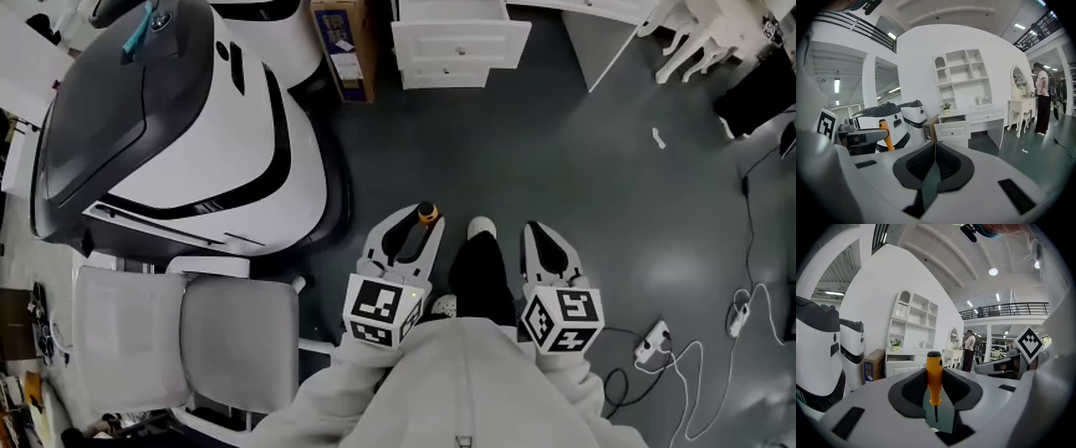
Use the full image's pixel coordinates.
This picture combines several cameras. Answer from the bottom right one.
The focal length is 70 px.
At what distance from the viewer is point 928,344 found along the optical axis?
1.552 metres

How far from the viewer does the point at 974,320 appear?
4.286m

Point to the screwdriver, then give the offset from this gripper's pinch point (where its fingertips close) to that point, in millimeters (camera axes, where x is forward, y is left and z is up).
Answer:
[934, 375], offset (-14, 10, -9)

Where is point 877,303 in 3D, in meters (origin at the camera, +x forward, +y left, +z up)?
(0.953, 1.103, 0.622)

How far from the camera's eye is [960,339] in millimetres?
2770

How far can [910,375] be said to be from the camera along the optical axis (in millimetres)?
77

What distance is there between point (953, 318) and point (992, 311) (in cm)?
350.6

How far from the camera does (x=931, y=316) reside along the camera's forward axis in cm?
163.1

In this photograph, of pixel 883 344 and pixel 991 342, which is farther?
pixel 991 342

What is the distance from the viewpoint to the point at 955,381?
0.073m

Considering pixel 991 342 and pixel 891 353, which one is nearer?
pixel 891 353

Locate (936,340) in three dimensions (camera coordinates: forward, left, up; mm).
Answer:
(1924, -42, -114)

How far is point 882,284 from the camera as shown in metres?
0.935

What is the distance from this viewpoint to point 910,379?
0.224 ft

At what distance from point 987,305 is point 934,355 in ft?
19.332

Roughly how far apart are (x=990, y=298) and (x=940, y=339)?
505.0cm

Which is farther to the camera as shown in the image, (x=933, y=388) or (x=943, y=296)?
(x=943, y=296)

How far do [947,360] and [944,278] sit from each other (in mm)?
5250
